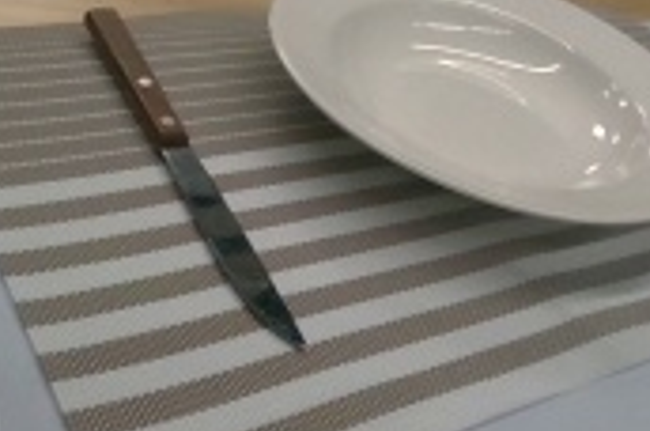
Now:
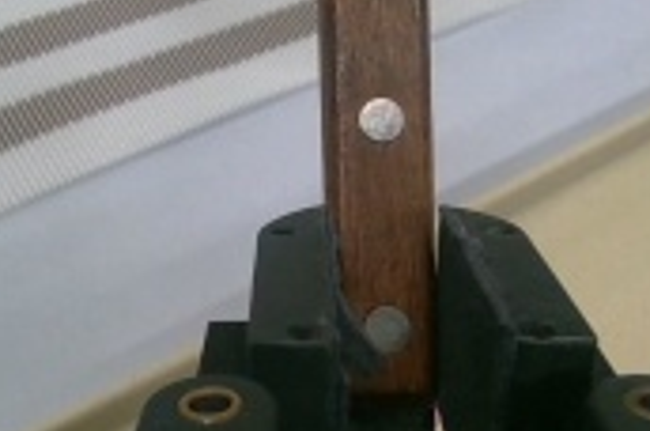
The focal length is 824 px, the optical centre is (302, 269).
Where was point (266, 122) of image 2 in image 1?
[527, 423]
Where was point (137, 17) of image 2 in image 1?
[422, 337]
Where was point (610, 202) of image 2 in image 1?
out of view
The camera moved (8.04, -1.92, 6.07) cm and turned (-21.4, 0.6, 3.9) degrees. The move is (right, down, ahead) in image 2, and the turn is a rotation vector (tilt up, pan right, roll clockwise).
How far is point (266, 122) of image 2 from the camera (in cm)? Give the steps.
In image 1: (527, 423)
Lens distortion: small
Corrected for the turn = (527, 423) rotated by (21.4, -0.6, -3.9) degrees = (518, 96)
Shift in x = 518 − 266 = 252 px
Pixels from centre = 518 − 302 = 216 px
Depth = (focal length × move right − pixels from centre × move ahead) ÷ shift = (824 × 8.04 − 216 × 6.07) ÷ 252 = (6624.96 − 1311.12) ÷ 252 = 5313.84 ÷ 252 = 21.1 cm
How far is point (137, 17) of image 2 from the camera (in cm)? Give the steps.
In image 1: (422, 337)
Lens distortion: small
Corrected for the turn = (422, 337) rotated by (21.4, -0.6, -3.9) degrees = (412, 14)
Shift in x = 412 − 137 = 275 px
Pixels from centre = 412 − 302 = 110 px
Depth = (focal length × move right − pixels from centre × move ahead) ÷ shift = (824 × 8.04 − 110 × 6.07) ÷ 275 = (6624.96 − 667.7) ÷ 275 = 5957.26 ÷ 275 = 21.7 cm
